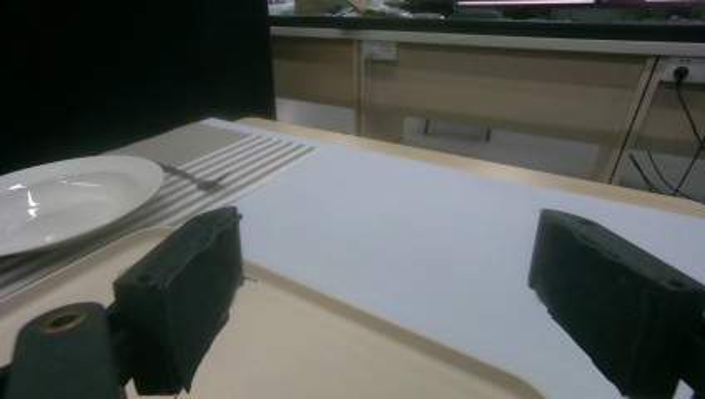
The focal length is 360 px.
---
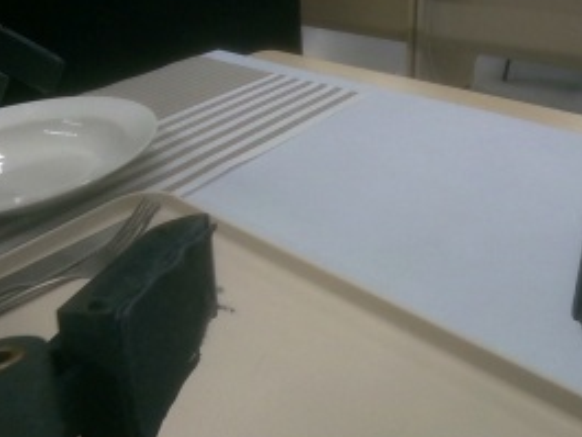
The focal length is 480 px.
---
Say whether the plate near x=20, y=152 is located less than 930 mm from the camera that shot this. yes
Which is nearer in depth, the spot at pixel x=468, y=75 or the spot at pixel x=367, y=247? spot at pixel x=367, y=247
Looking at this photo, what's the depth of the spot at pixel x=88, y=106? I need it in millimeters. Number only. 483
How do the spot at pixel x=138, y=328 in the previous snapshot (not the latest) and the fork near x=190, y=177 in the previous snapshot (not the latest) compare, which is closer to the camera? spot at pixel x=138, y=328 in the previous snapshot (not the latest)
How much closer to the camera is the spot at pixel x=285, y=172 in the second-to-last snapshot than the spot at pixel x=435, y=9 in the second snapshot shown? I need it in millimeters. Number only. 1038
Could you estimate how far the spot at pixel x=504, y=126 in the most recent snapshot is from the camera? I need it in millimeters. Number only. 445
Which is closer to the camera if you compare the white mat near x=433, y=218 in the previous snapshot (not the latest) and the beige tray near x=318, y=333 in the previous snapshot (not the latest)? beige tray
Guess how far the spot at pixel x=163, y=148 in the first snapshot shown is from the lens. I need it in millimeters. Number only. 578
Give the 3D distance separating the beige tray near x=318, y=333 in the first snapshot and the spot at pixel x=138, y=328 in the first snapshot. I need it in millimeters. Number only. 207
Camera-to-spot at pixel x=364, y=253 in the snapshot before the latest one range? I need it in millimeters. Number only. 342
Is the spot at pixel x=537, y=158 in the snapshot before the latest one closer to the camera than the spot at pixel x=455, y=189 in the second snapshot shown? no
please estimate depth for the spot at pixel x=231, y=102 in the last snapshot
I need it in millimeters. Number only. 551
